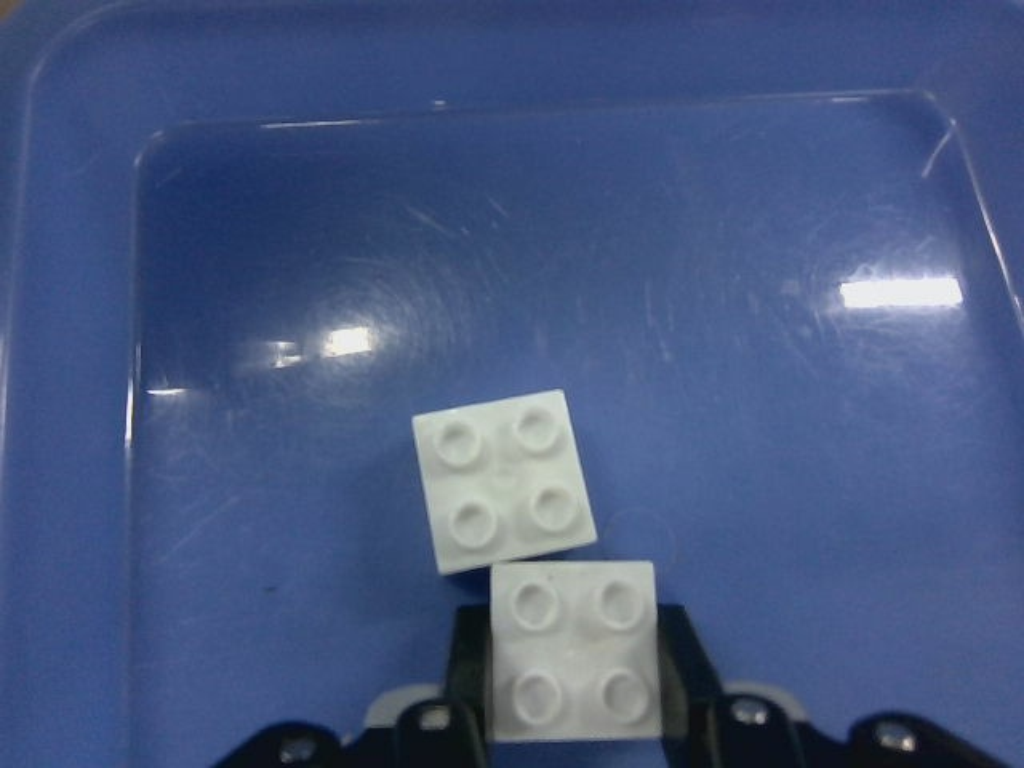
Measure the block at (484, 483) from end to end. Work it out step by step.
Actual size ≈ 3.2 cm
Edges: (424, 496), (580, 465)
Size in pixels = sqrt((580 - 424)^2 + (496 - 465)^2) = 159 px
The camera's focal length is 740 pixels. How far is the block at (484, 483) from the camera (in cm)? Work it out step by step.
Distance = focal length * actual size / size in pixels = 740 * 3.2 / 159 = 14.9 cm
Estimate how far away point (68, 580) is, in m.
0.146
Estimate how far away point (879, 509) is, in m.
0.173
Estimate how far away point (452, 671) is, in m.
0.130
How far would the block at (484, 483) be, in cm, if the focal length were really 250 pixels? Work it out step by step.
Distance = focal length * actual size / size in pixels = 250 * 3.2 / 159 = 5.0 cm
